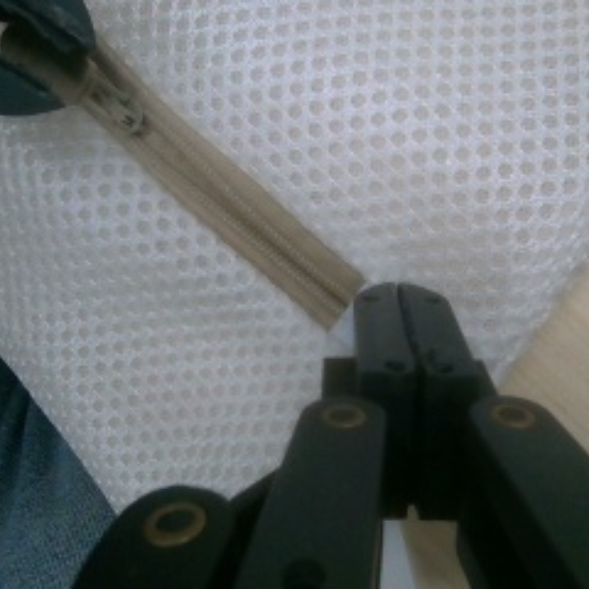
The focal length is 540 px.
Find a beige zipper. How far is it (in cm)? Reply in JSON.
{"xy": [315, 263], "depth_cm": 11.4}
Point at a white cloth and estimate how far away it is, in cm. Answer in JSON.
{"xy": [457, 128], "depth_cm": 11.0}
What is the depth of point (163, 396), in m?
0.120
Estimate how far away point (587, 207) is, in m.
0.104
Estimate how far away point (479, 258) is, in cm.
10.7
